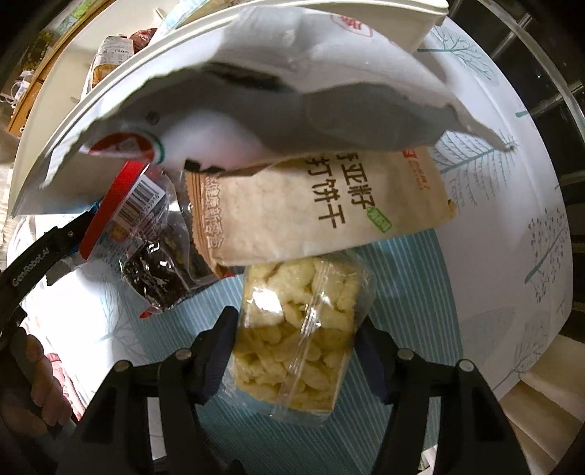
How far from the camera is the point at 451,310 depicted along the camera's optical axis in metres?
0.116

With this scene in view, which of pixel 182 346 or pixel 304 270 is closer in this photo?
pixel 304 270

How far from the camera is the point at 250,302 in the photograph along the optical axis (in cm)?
9.6

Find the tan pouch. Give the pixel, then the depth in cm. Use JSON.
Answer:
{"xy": [314, 216], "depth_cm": 8.3}

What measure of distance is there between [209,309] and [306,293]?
2.73 inches

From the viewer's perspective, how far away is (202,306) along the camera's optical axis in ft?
0.421

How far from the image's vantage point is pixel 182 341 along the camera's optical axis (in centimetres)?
13.0

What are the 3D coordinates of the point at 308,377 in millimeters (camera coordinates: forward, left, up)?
(90, -7, -57)

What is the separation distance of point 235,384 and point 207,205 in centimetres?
8.9

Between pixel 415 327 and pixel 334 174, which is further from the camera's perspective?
pixel 415 327

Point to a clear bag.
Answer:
(296,339)

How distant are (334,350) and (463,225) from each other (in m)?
0.113

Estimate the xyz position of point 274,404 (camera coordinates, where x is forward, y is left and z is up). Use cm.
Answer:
(9.2, 0.9, -7.6)

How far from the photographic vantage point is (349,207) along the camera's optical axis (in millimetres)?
82

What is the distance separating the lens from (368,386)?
121 millimetres

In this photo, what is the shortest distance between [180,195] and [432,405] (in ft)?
0.722

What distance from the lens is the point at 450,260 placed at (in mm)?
115

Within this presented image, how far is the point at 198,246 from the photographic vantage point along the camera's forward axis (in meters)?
0.089

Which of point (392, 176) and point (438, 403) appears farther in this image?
point (438, 403)
